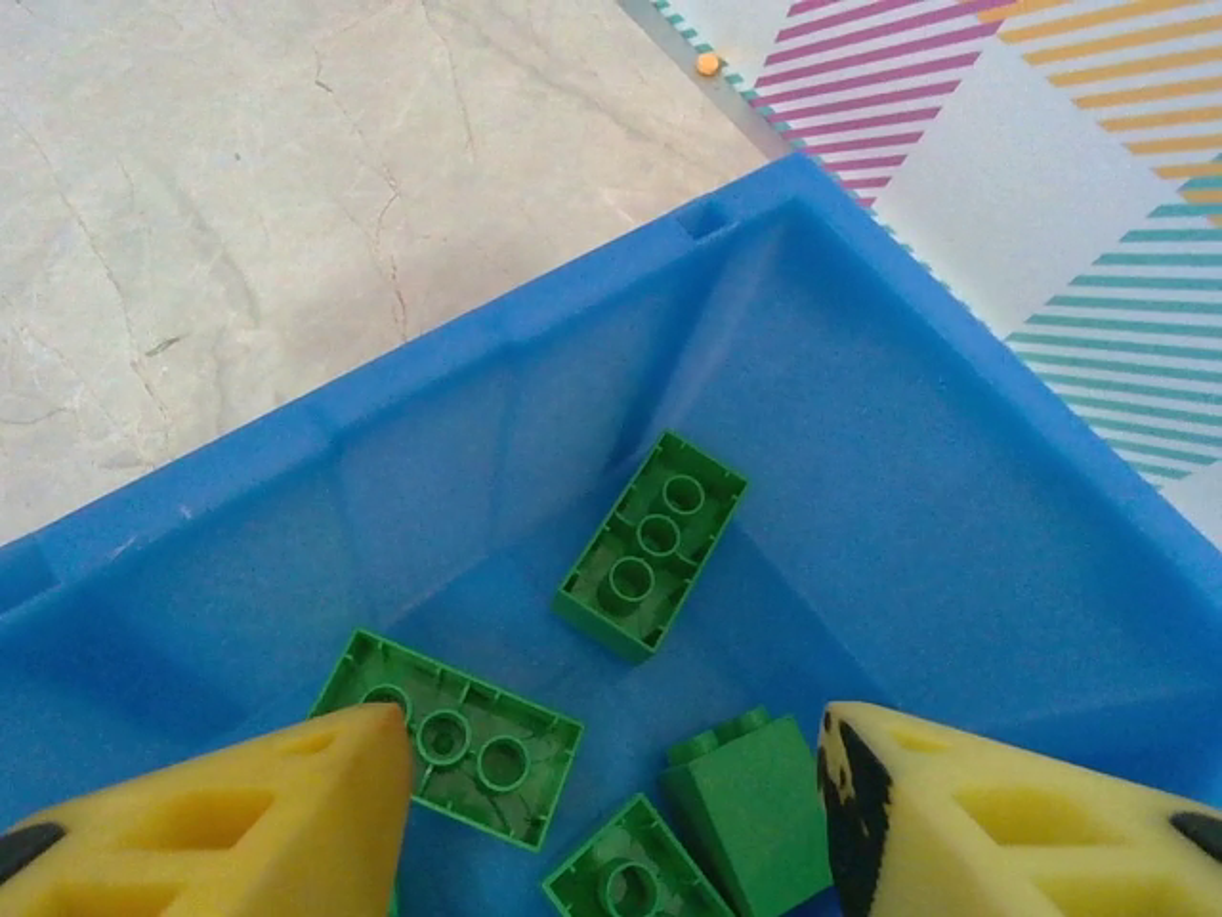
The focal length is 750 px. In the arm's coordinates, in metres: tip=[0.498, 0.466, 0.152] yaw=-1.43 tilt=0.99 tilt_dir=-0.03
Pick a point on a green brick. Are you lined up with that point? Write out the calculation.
Green brick: at (631, 870)
Going straight down, the gripper lands at: (509, 810)
Offset right in the image ≈ 0.029 m
Offset up in the image ≈ -0.013 m
Image right, in the arm's axes = (cos(yaw), sin(yaw)) = (cos(-1.43), sin(-1.43)) = (0.140, -0.990)
Image up, in the arm's axes = (-sin(yaw), cos(yaw)) = (0.990, 0.140)
Move = offset right * image right + offset up * image up = 0.029 * (0.140, -0.990) + (-0.013) * (0.990, 0.140) = (-0.009, -0.031) m
Goal = tip + move = (0.498, 0.466) + (-0.009, -0.031) = (0.489, 0.435) m
Distance to move = sqrt((-0.009)^2 + (-0.031)^2) = 0.032 m
Lined up (within 0.02 m)? 0.032 >= 0.02, so no
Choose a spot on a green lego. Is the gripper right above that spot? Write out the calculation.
Green lego: at (621, 597)
Going straight down, the gripper lands at: (509, 810)
Offset right in the image ≈ 0.028 m
Offset up in the image ≈ 0.054 m
Image right, in the arm's axes = (cos(yaw), sin(yaw)) = (cos(-1.43), sin(-1.43)) = (0.140, -0.990)
Image up, in the arm's axes = (-sin(yaw), cos(yaw)) = (0.990, 0.140)
Move = offset right * image right + offset up * image up = 0.028 * (0.140, -0.990) + 0.054 * (0.990, 0.140) = (0.057, -0.020) m
Goal = tip + move = (0.498, 0.466) + (0.057, -0.020) = (0.555, 0.446) m
Distance to move = sqrt(0.057^2 + (-0.020)^2) = 0.060 m
Lined up (within 0.02 m)? 0.060 >= 0.02, so no
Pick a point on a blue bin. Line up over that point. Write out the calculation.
Blue bin: at (940, 553)
Going straight down, the gripper lands at: (509, 810)
Offset right in the image ≈ 0.098 m
Offset up in the image ≈ 0.055 m
Image right, in the arm's axes = (cos(yaw), sin(yaw)) = (cos(-1.43), sin(-1.43)) = (0.140, -0.990)
Image up, in the arm's axes = (-sin(yaw), cos(yaw)) = (0.990, 0.140)
Move = offset right * image right + offset up * image up = 0.098 * (0.140, -0.990) + 0.055 * (0.990, 0.140) = (0.068, -0.089) m
Goal = tip + move = (0.498, 0.466) + (0.068, -0.089) = (0.566, 0.377) m
Distance to move = sqrt(0.068^2 + (-0.089)^2) = 0.112 m
Lined up before the move (within 0.02 m)? 0.112 >= 0.02, so no
